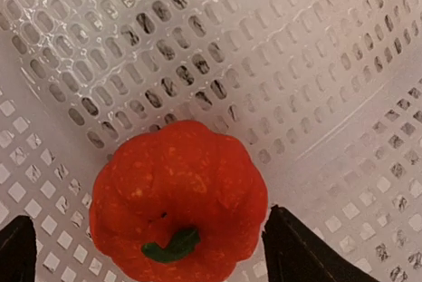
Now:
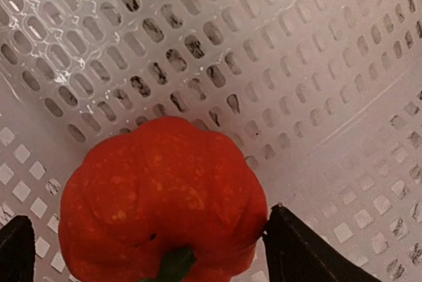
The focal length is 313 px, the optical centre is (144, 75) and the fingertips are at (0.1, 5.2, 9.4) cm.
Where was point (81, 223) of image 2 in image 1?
[107, 200]
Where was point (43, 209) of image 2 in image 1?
[66, 206]
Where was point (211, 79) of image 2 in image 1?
[214, 92]
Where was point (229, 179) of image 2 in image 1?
[231, 171]
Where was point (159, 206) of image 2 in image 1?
[169, 188]
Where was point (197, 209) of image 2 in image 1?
[201, 192]
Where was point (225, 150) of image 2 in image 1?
[230, 147]
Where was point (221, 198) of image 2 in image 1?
[222, 185]
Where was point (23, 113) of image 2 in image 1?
[50, 121]
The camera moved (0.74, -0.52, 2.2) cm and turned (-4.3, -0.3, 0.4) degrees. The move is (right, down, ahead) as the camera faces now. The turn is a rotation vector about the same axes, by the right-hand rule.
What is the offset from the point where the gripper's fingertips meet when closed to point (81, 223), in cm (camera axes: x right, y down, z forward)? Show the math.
Match in image 1: (107, 200)
Lens distortion: large, but it has little effect on this depth
Without the rotation = (107, 200) rotated by (4.3, 0.3, -0.4) degrees = (110, 174)
Disparity in y = 174 - 223 = -49 px
Pixels from centre = 174 - 75 = 99 px
Depth = (focal length * move down - pixels from centre * move ahead) / disparity = (313 * (-0.52) - 99 * 2.2) / (-49) = (-162.76 - 217.8) / (-49) = -380.56 / (-49) = 7.8 cm
Right of the camera ≈ -1.7 cm
Down from the camera ≈ 4.0 cm
Offset = (right, down, depth) - fingertips = (-1.7, 4.0, 7.8) - (0.1, 5.2, 9.4) = (-1.8, -1.2, -1.6) cm
Is that point where the fingertips would close? maybe
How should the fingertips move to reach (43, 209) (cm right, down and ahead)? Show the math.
Match in image 1: (66, 206)
Lens distortion: too large to triangulate
Depth ≈ 12.6 cm
Right of the camera ≈ -4.5 cm
Down from the camera ≈ 6.0 cm
Offset = (right, down, depth) - fingertips = (-4.5, 6.0, 12.6) - (0.1, 5.2, 9.4) = (-4.6, 0.8, 3.2) cm
Is that point where the fingertips would close? no
